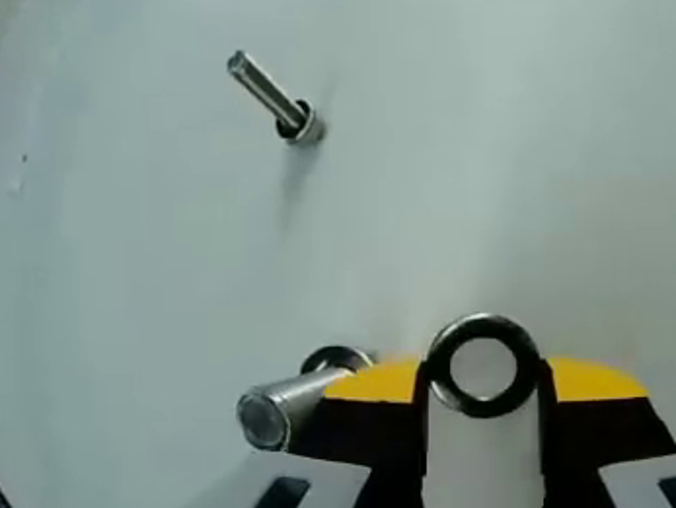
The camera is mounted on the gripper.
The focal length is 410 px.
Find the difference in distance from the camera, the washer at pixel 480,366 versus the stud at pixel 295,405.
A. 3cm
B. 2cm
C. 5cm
A
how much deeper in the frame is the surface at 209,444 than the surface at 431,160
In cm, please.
3cm.
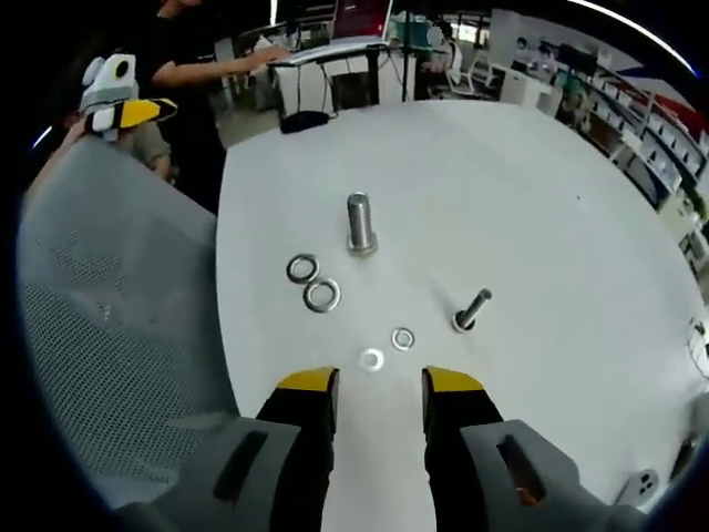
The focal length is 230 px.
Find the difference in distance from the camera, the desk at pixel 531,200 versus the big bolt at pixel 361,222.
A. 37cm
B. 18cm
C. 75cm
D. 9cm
D
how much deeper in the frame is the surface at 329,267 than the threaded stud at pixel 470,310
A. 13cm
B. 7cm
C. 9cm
B
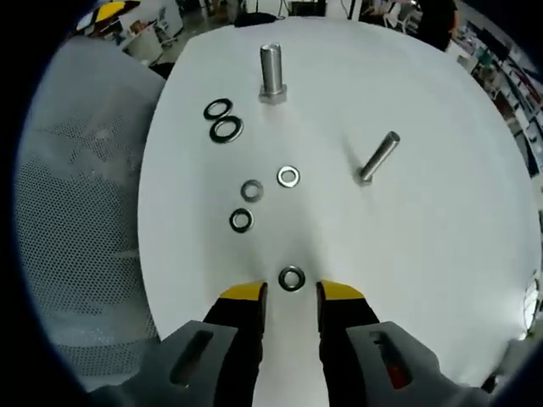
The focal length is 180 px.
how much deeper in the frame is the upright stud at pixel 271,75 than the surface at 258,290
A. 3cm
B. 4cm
B
